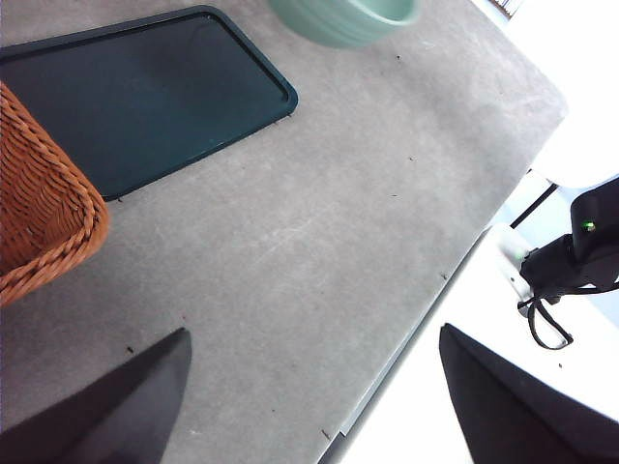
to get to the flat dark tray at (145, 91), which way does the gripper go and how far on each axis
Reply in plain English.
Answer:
Should be 16.3 cm to the left, 5.0 cm up and 33.2 cm forward.
